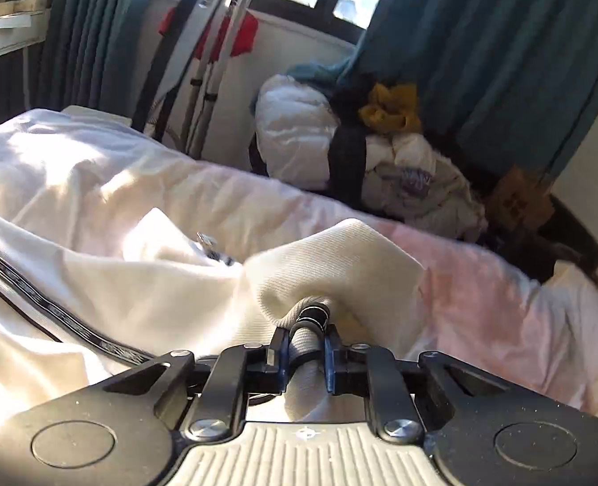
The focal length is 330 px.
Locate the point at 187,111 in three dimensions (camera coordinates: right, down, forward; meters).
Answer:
(-0.454, -0.538, 1.218)

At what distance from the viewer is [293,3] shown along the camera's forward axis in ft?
3.758

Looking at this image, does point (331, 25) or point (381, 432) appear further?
point (331, 25)

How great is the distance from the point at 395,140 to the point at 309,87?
357 mm

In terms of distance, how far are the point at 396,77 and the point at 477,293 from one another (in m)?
1.015

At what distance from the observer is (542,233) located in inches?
49.65

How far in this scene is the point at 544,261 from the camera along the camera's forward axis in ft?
2.927

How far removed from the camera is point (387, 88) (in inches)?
43.51

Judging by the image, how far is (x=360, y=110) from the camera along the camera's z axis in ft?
3.321

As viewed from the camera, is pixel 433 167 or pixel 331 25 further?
pixel 331 25

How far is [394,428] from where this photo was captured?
0.196ft

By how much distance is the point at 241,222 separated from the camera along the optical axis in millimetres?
401

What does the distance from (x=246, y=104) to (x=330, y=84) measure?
0.410m

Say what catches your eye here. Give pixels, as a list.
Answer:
- cream garment [338,254]

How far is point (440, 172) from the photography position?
98.8 cm

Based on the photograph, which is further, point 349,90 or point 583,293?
point 349,90

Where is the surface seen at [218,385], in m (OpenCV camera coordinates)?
(-0.021, 0.036, 0.077)

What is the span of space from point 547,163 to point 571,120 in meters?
0.304
